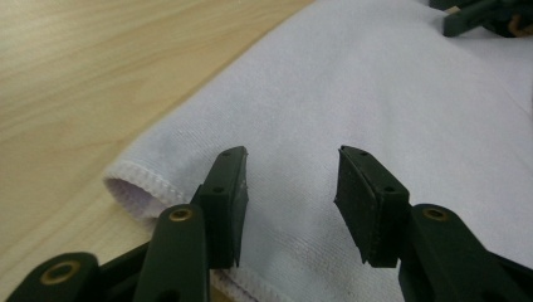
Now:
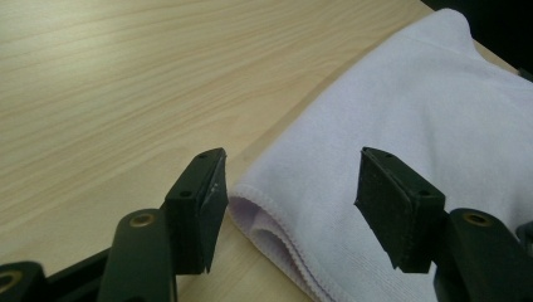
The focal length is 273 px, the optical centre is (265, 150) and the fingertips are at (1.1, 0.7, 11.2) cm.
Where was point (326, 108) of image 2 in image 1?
[254, 61]
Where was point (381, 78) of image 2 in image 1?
[327, 27]
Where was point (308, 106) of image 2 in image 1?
[235, 62]
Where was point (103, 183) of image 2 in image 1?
out of view
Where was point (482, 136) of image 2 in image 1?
[443, 88]
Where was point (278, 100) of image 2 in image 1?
[201, 59]
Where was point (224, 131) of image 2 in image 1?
[124, 99]
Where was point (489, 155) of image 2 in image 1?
[450, 109]
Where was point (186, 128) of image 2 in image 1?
[69, 98]
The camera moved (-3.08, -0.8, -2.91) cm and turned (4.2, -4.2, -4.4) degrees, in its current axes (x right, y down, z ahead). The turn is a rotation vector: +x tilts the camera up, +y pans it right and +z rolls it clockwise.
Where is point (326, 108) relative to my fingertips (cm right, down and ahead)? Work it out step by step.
Match in image 1: (254, 61)
Lens distortion: small
Corrected for the turn = (254, 61) rotated by (-4.2, 4.2, 4.4) degrees = (280, 83)
Disparity in x = 280 - 326 = -46 px
Pixels from centre = 280 - 265 = 15 px
Depth = (focal length × move right - pixels from centre × move ahead) / disparity = (273 × (-3.08) - 15 × (-2.91)) / (-46) = (-840.84 - (-43.65)) / (-46) = -797.19 / (-46) = 17.3 cm
Right of the camera = (x - centre x) × depth / focal length = (326 - 265) × 17.3 / 273 = 3.9 cm
Down from the camera = (y - centre y) × depth / focal length = (108 - 150) × 17.3 / 273 = -2.7 cm
Offset = (right, down, depth) - fingertips = (3.9, -2.7, 17.3) - (1.1, 0.7, 11.2) = (2.8, -3.4, 6.1) cm
Between the fingers? no
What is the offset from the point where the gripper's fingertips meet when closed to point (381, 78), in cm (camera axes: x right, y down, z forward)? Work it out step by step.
Match in image 1: (327, 27)
Lens distortion: small
Corrected for the turn = (327, 27) rotated by (-4.2, 4.2, 4.4) degrees = (355, 54)
Disparity in x = 355 - 381 = -26 px
Pixels from centre = 355 - 265 = 90 px
Depth = (focal length × move right - pixels from centre × move ahead) / disparity = (273 × (-3.08) - 90 × (-2.91)) / (-26) = (-840.84 - (-261.9)) / (-26) = -578.94 / (-26) = 22.3 cm
Right of the camera = (x - centre x) × depth / focal length = (381 - 265) × 22.3 / 273 = 9.5 cm
Down from the camera = (y - centre y) × depth / focal length = (78 - 150) × 22.3 / 273 = -5.9 cm
Offset = (right, down, depth) - fingertips = (9.5, -5.9, 22.3) - (1.1, 0.7, 11.2) = (8.4, -6.6, 11.1) cm
Between the fingers? no
